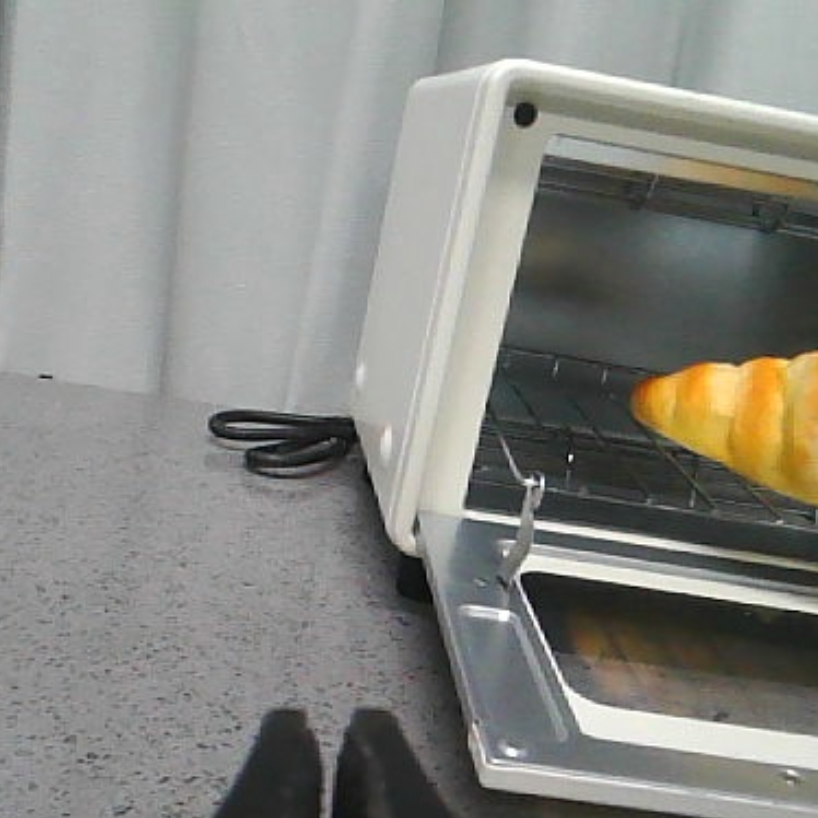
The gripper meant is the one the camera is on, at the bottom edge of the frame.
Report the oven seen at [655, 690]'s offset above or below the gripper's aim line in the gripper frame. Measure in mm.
137 down
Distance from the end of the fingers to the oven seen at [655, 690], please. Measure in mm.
304
